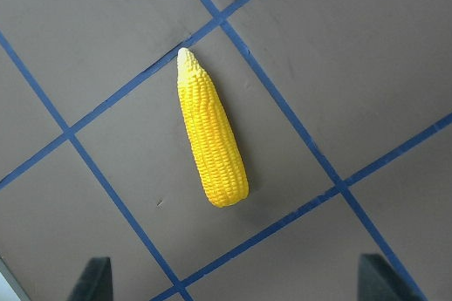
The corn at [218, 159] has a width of 46 millimeters.
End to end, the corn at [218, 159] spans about 183 millimeters.
